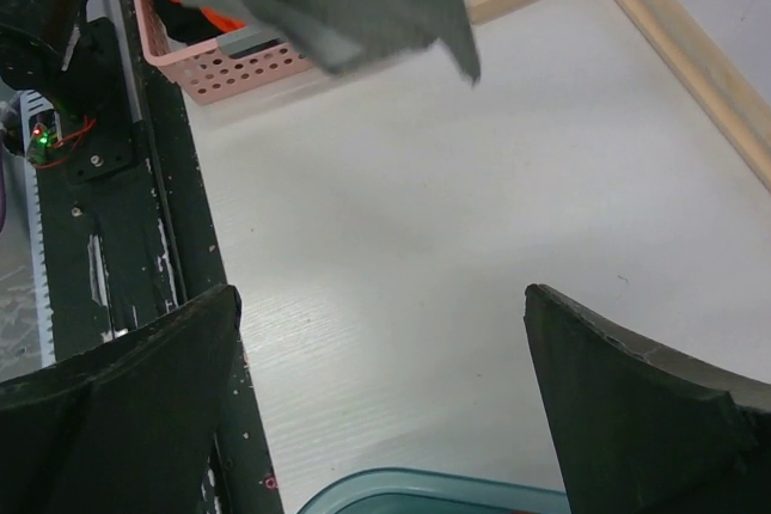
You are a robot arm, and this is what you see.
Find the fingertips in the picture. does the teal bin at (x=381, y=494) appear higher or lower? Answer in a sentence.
The teal bin at (x=381, y=494) is lower in the picture.

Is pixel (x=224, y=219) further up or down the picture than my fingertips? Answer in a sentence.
In the picture, pixel (x=224, y=219) appears further up.

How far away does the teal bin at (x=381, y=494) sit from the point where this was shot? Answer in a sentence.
That's 12.1 in.

